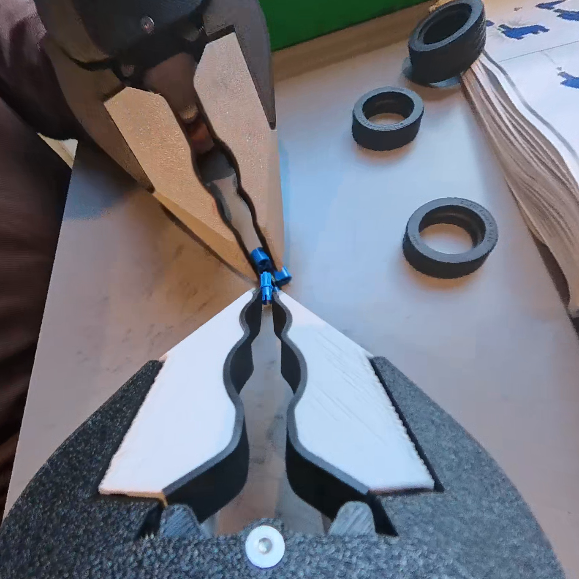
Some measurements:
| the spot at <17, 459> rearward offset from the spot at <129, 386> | 8.0 centimeters. |
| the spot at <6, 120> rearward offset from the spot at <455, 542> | 18.5 centimeters. |
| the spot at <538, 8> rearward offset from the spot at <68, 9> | 11.7 centimeters. |
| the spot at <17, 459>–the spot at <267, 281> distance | 16.3 centimeters. |
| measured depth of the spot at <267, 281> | 16.3 centimeters. |
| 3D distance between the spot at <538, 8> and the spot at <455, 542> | 33.7 centimeters. |
